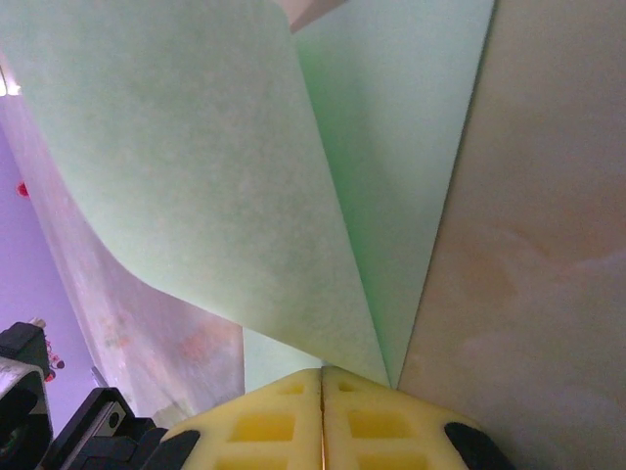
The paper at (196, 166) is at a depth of 3 inches.
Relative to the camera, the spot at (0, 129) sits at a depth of 21 inches.
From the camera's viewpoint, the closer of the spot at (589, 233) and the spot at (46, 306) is the spot at (589, 233).
